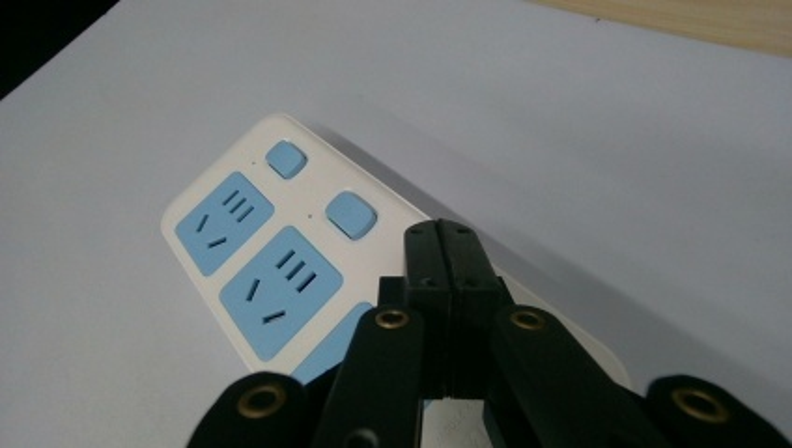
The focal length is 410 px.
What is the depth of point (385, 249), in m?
0.123
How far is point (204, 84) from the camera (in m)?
0.260
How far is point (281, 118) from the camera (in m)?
0.171
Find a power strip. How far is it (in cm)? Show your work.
Pixel: (284, 226)
Edge pixels: (222, 327), (346, 156)
Span in the image = √((346 - 222)² + (327 - 156)²) = 211 px
True span ≈ 7.1 cm
Depth = focal length · true span / span in the image = 410 · 7.1 / 211 = 13.8 cm
